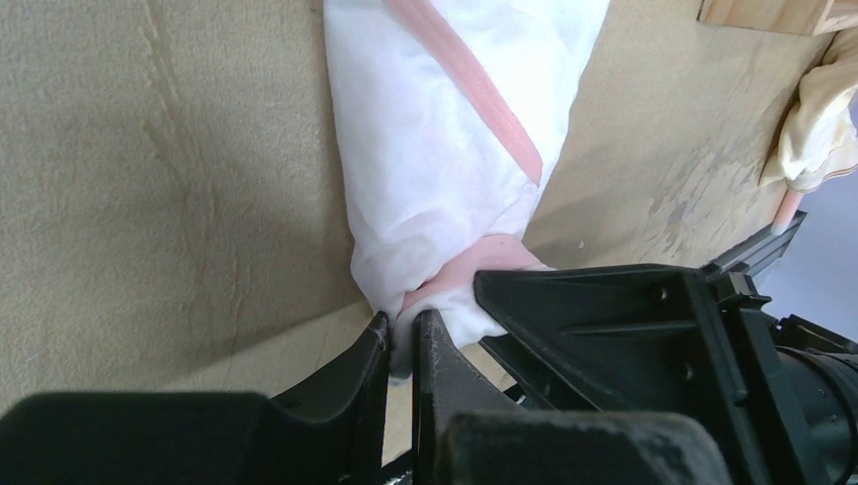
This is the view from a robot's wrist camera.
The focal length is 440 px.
- Which is more near to the fingers, the fabric located at column 454, row 73 or the pink waistband located at column 499, row 252?
- Nearer: the pink waistband
